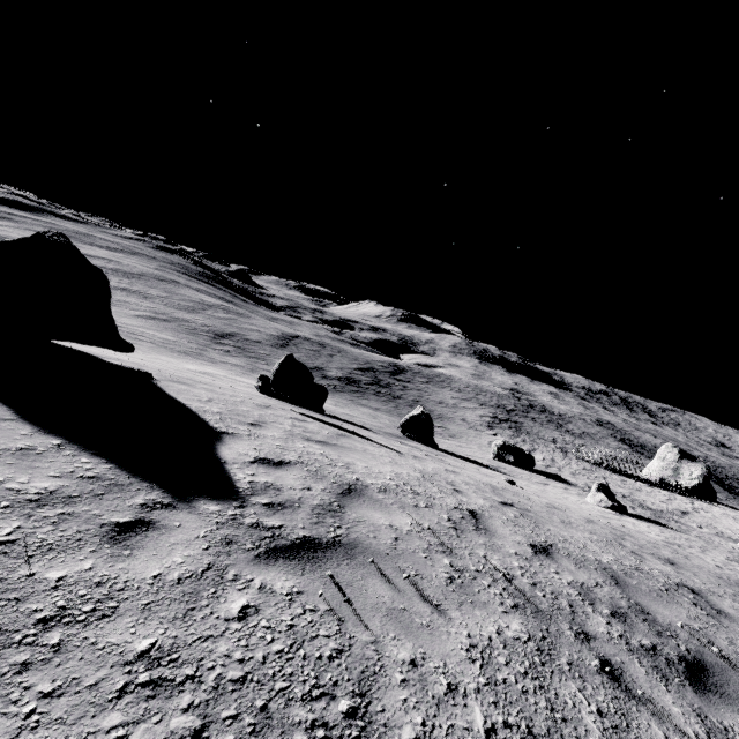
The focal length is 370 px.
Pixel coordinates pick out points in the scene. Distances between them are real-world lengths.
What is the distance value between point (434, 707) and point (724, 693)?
3461mm

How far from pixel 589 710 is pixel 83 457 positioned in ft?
15.2

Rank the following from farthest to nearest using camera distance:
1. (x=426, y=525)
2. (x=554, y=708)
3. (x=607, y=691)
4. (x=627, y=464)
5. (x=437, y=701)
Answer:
(x=627, y=464) → (x=426, y=525) → (x=607, y=691) → (x=554, y=708) → (x=437, y=701)

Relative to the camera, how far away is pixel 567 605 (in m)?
4.05

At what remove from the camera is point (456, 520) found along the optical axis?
5328mm

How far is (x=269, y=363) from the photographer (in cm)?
3916

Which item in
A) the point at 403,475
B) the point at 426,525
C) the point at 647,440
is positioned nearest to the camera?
the point at 426,525

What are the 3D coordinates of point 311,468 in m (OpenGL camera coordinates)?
(-0.84, -1.43, -5.34)

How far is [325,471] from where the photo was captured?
5.40 metres

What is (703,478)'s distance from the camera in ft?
127

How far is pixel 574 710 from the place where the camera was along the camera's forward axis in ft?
8.45

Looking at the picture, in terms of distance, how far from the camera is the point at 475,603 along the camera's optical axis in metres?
3.42

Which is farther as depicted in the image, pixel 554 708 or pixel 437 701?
pixel 554 708

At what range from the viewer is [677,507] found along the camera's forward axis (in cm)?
2775

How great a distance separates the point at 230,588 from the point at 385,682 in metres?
1.14

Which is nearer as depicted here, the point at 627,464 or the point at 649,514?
the point at 649,514

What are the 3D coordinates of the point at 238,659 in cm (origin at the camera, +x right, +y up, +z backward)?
(-71, -157, -200)

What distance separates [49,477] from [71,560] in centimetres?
111

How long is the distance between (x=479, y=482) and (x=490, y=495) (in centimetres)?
151

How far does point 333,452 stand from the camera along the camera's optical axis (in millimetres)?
6871

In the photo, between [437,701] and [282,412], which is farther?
[282,412]

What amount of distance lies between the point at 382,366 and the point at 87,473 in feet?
192

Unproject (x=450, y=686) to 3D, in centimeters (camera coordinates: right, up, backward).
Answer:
(52, -204, -238)
